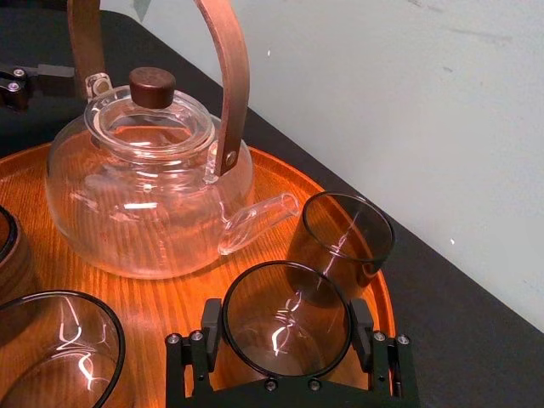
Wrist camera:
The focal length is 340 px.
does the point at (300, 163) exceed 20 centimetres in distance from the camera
yes
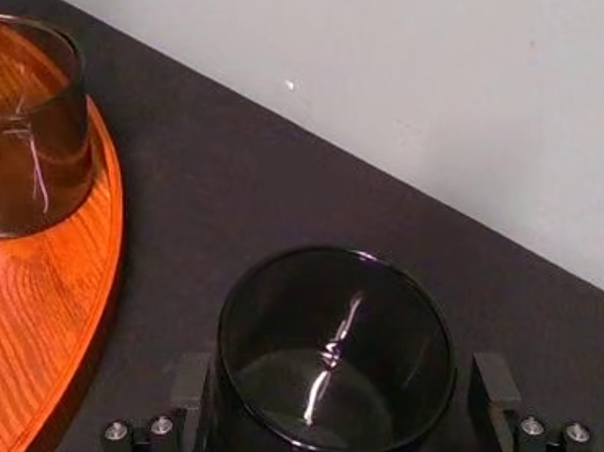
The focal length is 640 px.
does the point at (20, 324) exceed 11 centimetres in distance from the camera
yes
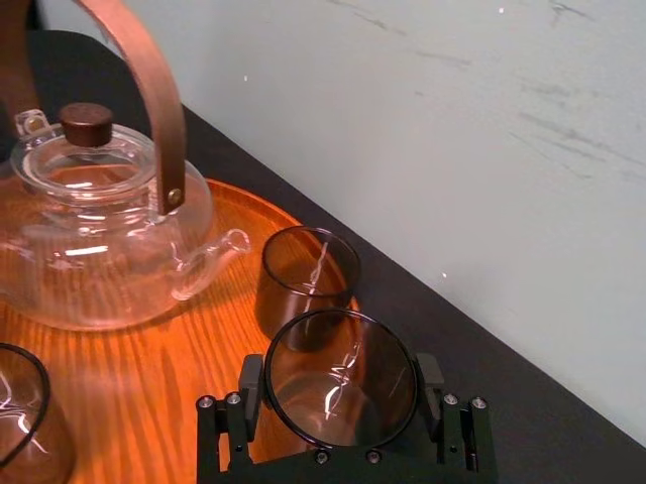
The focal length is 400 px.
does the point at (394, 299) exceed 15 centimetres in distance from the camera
yes
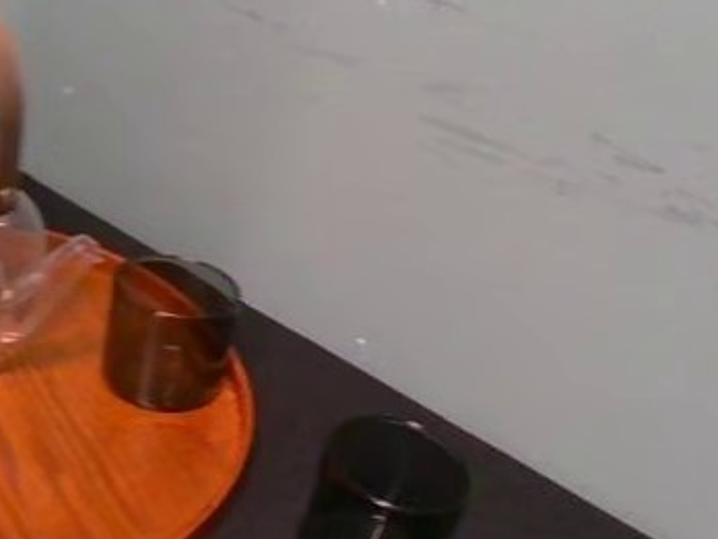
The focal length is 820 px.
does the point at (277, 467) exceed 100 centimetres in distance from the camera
no
